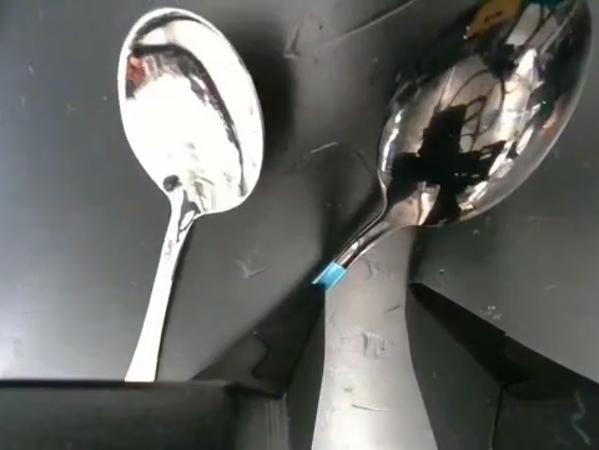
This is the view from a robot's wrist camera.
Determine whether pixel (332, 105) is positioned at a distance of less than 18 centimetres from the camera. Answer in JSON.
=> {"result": true}
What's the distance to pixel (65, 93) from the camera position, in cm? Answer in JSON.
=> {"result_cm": 10.9}
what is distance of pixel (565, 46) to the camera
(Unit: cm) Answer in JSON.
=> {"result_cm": 7.7}
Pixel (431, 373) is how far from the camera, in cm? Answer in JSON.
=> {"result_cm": 8.6}
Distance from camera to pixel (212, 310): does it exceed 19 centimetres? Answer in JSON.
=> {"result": false}
